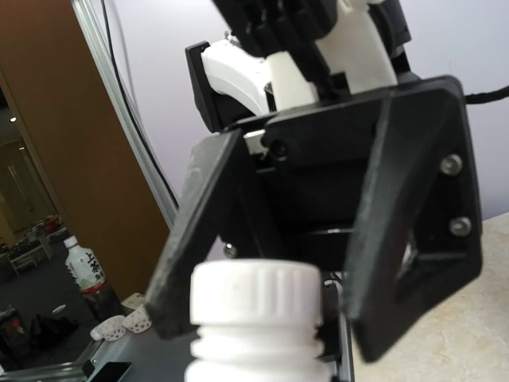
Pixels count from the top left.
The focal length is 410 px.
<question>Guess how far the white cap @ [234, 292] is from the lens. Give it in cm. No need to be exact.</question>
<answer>Looks like 8 centimetres.</answer>
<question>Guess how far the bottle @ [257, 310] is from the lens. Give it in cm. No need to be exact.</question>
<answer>Looks like 8 centimetres.</answer>
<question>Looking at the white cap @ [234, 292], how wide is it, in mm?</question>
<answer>Something like 13 millimetres.</answer>
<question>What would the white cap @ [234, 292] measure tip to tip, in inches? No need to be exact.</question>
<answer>Around 1 inch long.</answer>
